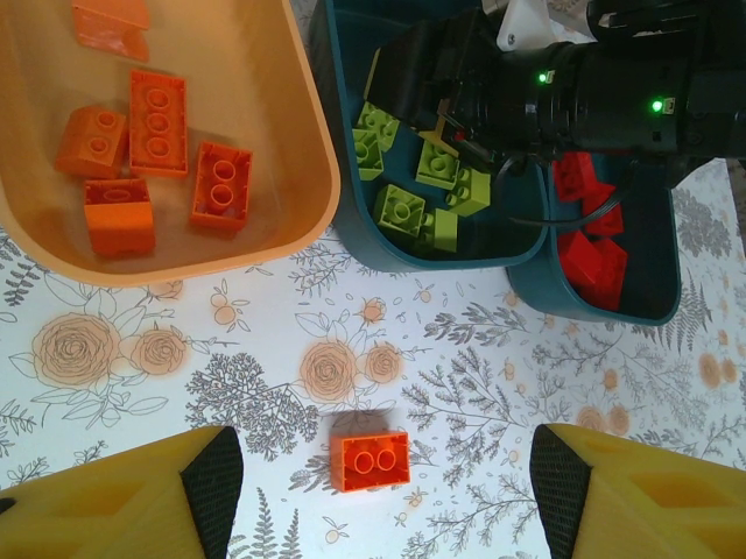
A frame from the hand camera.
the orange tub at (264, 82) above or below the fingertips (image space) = Above.
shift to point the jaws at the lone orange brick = 0.7 cm to the left, 15.7 cm down.
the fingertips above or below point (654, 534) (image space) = Above.
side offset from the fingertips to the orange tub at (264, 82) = 8.0 cm to the left.
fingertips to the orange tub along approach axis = 26.6 cm.
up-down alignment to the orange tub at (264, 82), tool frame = 5.9 cm up.
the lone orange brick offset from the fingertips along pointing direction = 13.8 cm.
